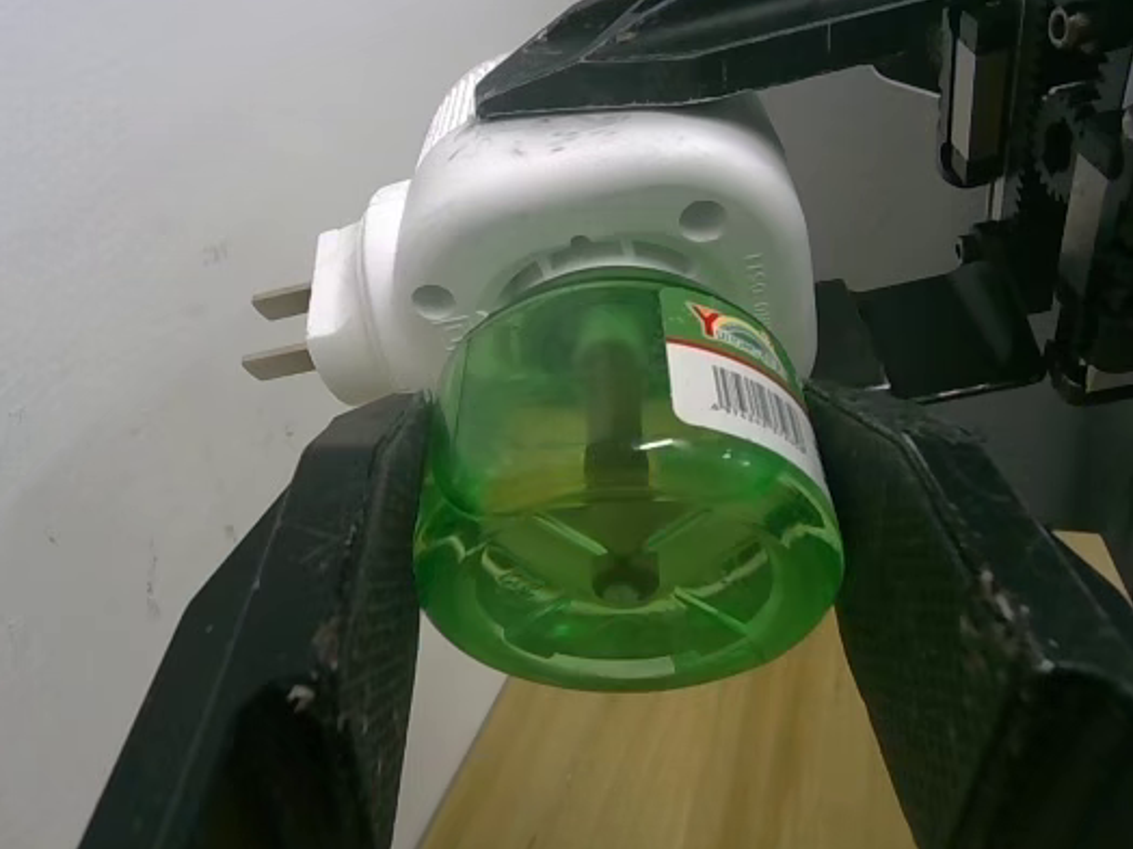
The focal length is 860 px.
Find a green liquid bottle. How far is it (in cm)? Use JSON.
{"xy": [628, 528], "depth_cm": 7.8}
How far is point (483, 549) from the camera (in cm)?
8.1
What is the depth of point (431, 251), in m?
0.097
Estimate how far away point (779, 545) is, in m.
0.078
